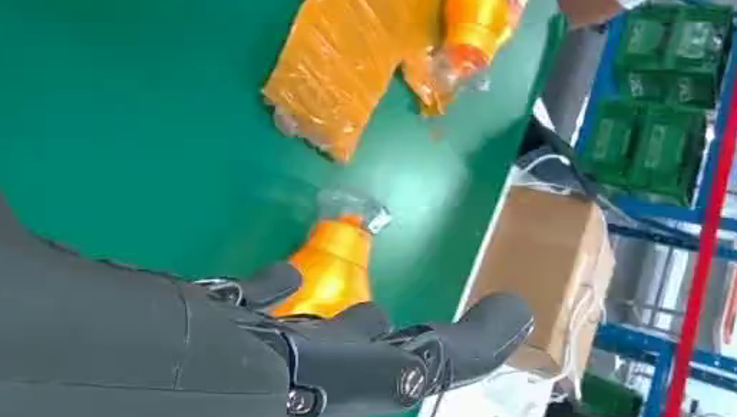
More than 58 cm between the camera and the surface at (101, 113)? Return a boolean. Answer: False
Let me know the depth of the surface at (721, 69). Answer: From the viewpoint of this photo, the surface at (721, 69) is 247.6 cm away.
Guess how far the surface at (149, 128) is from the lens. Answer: Looking through the camera, the surface at (149, 128) is about 38.3 cm away.
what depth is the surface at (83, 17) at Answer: The surface at (83, 17) appears at a camera distance of 33.3 cm.
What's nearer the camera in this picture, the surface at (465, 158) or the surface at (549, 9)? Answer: In the depth comparison of the surface at (465, 158) and the surface at (549, 9), the closer one is the surface at (465, 158).
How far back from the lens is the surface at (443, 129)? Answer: Relative to the camera, the surface at (443, 129) sits at a depth of 68.7 cm.
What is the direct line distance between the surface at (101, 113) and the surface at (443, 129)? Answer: The distance separating the surface at (101, 113) and the surface at (443, 129) is roughly 41.0 cm.
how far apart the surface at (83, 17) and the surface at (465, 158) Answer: The distance from the surface at (83, 17) to the surface at (465, 158) is 49.5 cm.
